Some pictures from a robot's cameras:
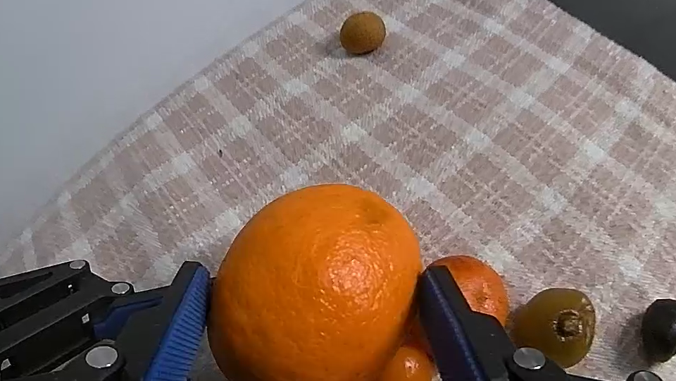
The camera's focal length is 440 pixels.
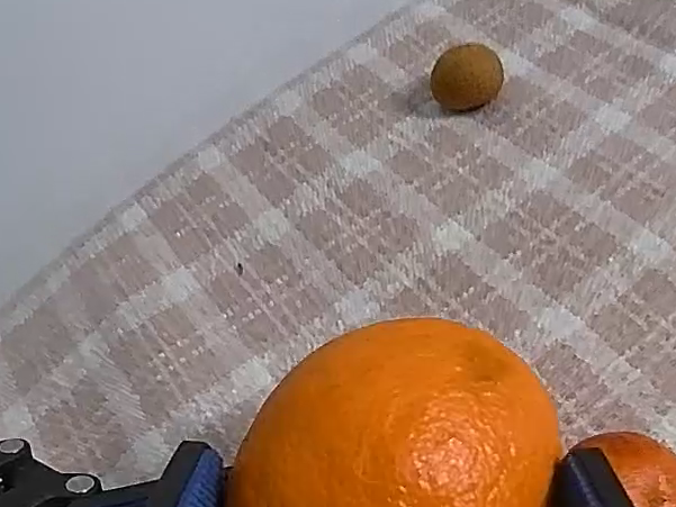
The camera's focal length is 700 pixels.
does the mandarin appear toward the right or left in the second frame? Right
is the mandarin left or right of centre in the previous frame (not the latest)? Right
